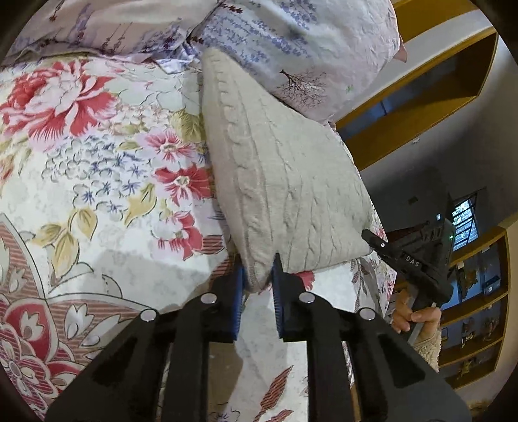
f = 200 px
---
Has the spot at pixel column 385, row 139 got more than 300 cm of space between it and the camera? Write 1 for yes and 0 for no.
0

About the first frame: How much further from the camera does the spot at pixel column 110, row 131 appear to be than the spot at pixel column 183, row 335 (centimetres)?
4.3 cm.

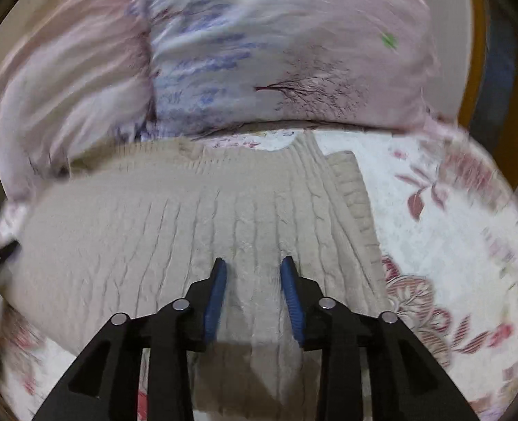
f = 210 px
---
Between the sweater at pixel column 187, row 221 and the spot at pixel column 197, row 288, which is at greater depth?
The sweater at pixel column 187, row 221.

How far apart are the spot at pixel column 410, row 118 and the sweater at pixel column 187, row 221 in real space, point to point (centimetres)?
31.5 cm.

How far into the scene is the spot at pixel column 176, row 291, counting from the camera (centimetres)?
10.9 cm.

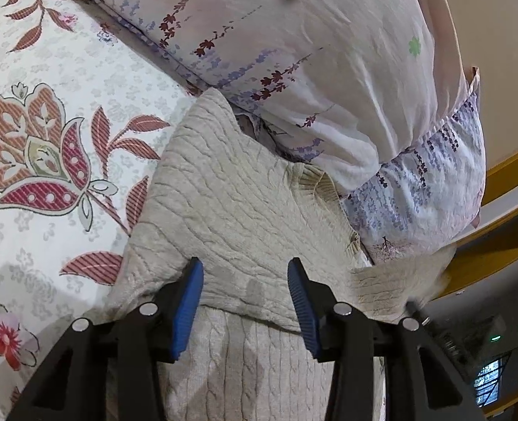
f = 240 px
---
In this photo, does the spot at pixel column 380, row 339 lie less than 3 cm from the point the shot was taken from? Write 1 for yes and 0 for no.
0

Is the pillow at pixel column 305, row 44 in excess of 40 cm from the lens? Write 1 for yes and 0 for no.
0

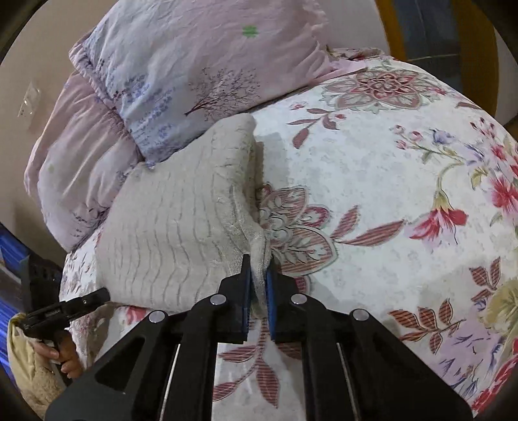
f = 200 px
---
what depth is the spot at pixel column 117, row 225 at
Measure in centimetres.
21.4 cm.

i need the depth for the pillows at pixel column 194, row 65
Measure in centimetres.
23.0 cm.

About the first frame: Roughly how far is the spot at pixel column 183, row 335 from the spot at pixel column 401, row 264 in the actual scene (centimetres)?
25.5 cm.

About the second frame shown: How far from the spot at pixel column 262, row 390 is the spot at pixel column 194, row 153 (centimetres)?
21.5 cm.

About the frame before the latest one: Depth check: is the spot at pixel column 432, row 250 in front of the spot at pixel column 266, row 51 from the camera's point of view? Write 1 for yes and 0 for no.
0

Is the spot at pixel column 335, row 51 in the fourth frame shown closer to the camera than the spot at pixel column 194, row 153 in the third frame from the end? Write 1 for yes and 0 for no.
0

